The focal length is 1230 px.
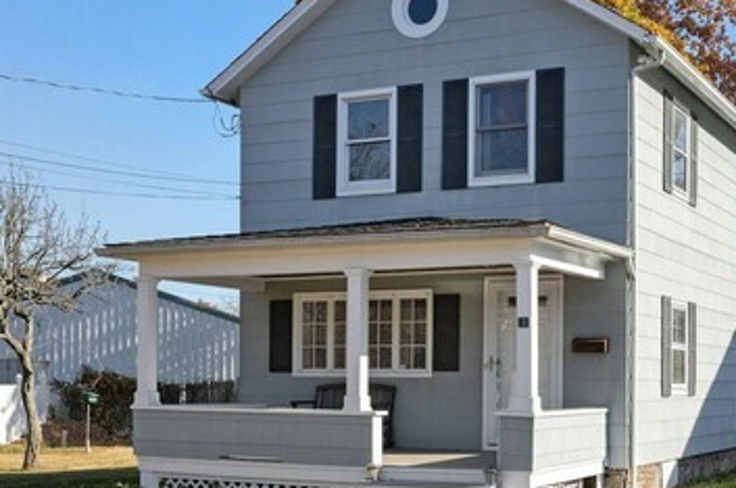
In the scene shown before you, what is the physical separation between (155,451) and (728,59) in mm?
25791

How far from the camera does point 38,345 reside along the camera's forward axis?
3475cm

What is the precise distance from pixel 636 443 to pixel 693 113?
5.47m

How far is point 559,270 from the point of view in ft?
47.1

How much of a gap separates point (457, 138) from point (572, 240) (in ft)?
10.5

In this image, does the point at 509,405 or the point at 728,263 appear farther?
the point at 728,263

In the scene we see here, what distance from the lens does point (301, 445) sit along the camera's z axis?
48.3ft

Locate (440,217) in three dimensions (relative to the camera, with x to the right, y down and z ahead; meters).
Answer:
(0.98, -0.35, 16.51)

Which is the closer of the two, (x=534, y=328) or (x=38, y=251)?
(x=534, y=328)

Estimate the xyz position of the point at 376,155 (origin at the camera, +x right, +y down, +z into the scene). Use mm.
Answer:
(124, -1247, 17446)

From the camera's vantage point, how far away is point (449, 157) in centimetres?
1669

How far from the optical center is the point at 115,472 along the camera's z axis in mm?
20902

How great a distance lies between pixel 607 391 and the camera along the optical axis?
51.1ft

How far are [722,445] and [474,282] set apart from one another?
262 inches

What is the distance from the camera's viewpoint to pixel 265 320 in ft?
59.2

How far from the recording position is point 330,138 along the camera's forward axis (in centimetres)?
1772

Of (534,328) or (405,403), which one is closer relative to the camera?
(534,328)

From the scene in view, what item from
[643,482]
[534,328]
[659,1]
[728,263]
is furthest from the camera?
[659,1]

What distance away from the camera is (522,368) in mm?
13627

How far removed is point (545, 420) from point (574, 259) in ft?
6.94

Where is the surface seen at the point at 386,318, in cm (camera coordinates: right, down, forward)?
(27, 103, 1723)

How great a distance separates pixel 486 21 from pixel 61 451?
15970 mm

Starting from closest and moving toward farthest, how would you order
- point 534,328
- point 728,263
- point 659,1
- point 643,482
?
point 534,328 < point 643,482 < point 728,263 < point 659,1
